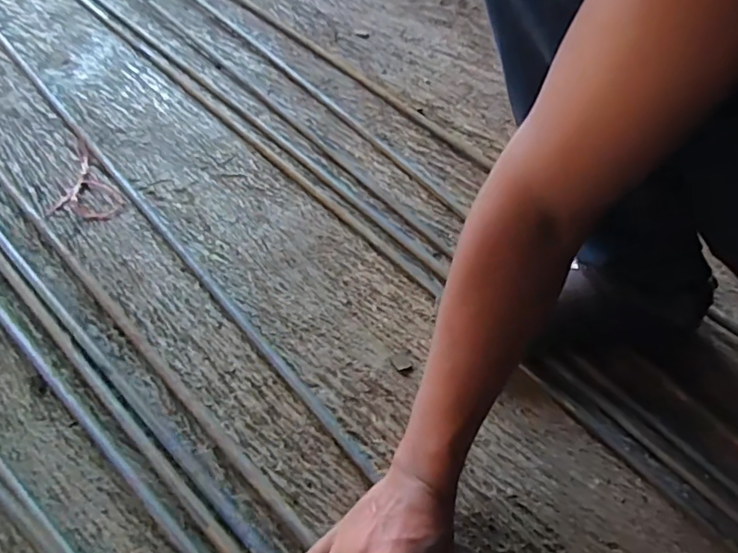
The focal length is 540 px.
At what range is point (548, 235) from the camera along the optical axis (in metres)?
0.347

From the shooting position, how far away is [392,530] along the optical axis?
1.231 ft

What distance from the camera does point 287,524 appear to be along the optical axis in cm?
44.2

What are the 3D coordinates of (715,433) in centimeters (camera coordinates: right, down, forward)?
(32.4, 14.7, 49.8)

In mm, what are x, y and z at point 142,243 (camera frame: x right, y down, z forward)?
(-267, -38, 634)

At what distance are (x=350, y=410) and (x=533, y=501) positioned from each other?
0.585 ft

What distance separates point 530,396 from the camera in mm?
513

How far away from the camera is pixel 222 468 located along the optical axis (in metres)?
0.471

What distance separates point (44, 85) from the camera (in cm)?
83.2

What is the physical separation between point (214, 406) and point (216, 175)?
0.329 m

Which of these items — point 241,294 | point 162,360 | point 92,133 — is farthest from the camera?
point 92,133

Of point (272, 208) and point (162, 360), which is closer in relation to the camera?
point (162, 360)

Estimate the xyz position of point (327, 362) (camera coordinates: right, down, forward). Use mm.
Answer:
(-41, 86, 534)

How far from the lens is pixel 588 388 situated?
0.516m

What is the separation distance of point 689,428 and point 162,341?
1.708 feet

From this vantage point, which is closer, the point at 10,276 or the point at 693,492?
the point at 693,492

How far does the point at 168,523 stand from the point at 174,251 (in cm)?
30.2

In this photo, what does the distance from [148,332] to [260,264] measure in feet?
0.456

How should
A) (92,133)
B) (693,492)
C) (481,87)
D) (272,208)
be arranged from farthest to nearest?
(481,87)
(92,133)
(272,208)
(693,492)

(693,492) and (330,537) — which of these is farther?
(693,492)

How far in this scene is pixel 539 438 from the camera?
1.608 feet

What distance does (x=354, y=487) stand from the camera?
0.462m

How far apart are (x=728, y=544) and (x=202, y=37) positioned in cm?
99.9
